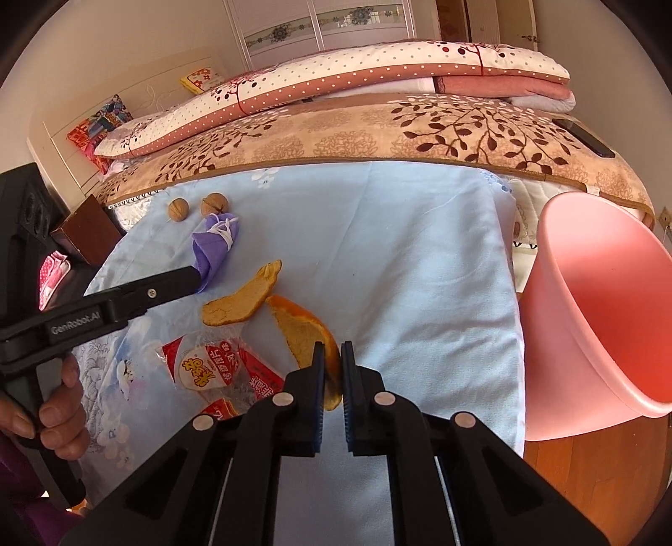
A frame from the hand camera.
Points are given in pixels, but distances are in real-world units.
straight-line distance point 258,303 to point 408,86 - 0.582 m
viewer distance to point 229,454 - 0.064 m
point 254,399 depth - 0.126 m
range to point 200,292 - 0.218 m
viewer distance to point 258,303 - 0.189 m
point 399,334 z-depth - 0.157 m
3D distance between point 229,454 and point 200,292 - 0.185 m
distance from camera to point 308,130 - 0.403 m
